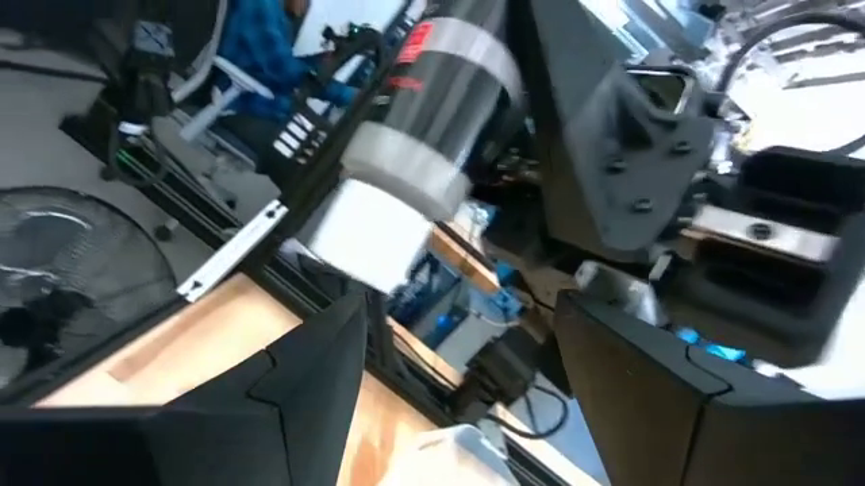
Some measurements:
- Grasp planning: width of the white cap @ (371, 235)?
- about 1.0 inches
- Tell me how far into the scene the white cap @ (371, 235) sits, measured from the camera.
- about 4.2 inches
